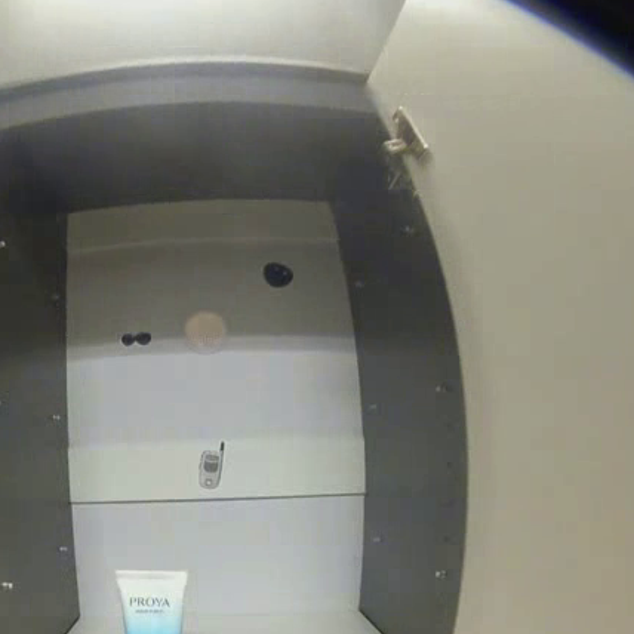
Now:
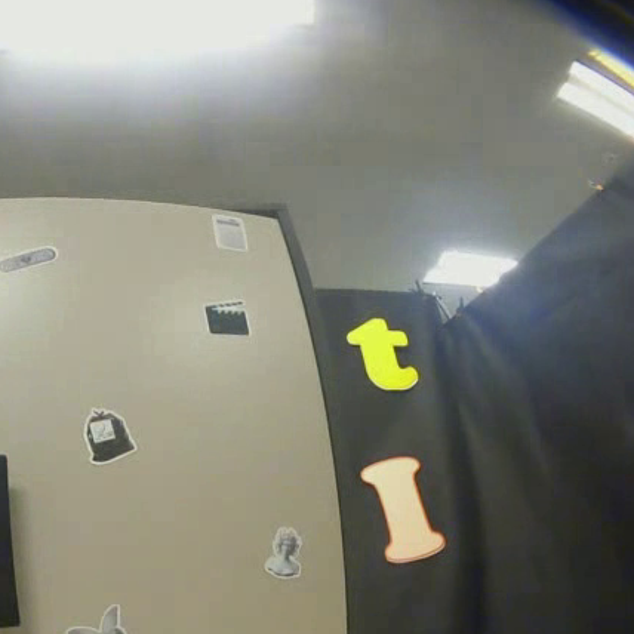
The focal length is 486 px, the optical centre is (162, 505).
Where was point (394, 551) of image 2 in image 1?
hidden
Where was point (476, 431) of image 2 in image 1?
hidden
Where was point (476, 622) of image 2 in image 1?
hidden
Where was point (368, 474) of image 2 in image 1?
hidden
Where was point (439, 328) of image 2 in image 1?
hidden
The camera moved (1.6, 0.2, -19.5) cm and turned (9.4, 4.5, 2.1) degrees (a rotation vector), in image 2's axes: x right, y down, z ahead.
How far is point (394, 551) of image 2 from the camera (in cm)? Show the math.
Match in image 1: hidden, so can't triangulate
Estimated depth ≈ 110.7 cm
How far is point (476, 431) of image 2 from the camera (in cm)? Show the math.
Match in image 1: hidden, so can't triangulate
Estimated depth ≈ 111.5 cm
